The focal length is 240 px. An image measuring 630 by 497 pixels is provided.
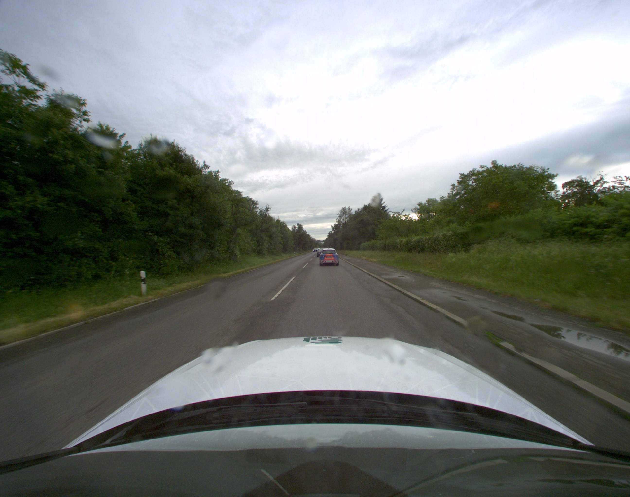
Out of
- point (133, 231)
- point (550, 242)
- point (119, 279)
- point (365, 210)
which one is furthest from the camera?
point (365, 210)

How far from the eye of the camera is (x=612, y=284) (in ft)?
19.5

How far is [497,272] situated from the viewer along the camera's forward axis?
9642 mm

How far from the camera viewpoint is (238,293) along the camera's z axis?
8.84m

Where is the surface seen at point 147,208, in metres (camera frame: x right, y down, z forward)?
(-10.71, -2.37, 14.70)

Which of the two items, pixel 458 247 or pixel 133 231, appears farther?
pixel 458 247

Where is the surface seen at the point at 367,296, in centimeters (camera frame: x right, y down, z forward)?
(151, 153, 734)

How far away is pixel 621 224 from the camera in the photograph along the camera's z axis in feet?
28.6

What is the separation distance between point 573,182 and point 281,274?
6771cm

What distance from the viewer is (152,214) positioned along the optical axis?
1485cm

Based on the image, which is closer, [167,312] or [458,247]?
[167,312]

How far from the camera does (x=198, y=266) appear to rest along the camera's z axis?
761 inches

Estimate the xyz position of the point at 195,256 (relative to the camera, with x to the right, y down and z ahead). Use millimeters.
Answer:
(-9596, 687, 18240)

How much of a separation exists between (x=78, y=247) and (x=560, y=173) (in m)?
31.7

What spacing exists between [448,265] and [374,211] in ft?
140

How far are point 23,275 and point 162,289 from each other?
4226mm

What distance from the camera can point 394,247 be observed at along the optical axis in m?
27.7

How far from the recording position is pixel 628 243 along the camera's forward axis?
308 inches

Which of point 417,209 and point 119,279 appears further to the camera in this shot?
point 417,209

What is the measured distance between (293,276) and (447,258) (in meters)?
9.44

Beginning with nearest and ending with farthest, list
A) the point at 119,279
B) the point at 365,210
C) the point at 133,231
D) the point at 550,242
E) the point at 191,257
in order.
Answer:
the point at 550,242
the point at 119,279
the point at 133,231
the point at 191,257
the point at 365,210

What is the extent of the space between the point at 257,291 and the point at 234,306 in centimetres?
243

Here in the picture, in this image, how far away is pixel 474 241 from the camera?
1673cm
